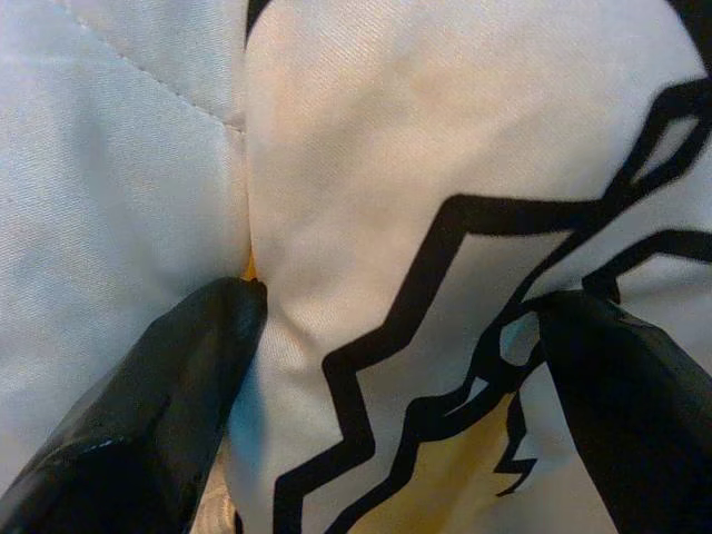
camera to pixel (258, 68) distance pls
A rough figure will do. Tell me briefly. -> The range from the camera to pixel (258, 68) is 73mm.
In this image, is pixel (616, 453) over 200mm away from the camera? Return a boolean. -> False
Range to pixel (416, 319)? A rough figure will do. Answer in a sentence. -> Relative to the camera, pixel (416, 319) sits at a depth of 80mm.
Tell me how far into the scene pixel (575, 335) sits, measured from the camera. A rough figure will do. Answer in a sentence. -> Seen from the camera, pixel (575, 335) lies at a depth of 83mm.
Find the distance between pixel (76, 315) and the camera. A rough figure will do. Tell me briefly. -> Pixel (76, 315) has a depth from the camera of 81mm.
Give an estimate of the distance between pixel (616, 453) and pixel (258, 68). A rough figure will do. Answer in a sentence. -> The segment joining pixel (616, 453) and pixel (258, 68) has a length of 85mm.
So is pixel (32, 269) further from the camera than 100mm, would you say? Return a boolean. -> False
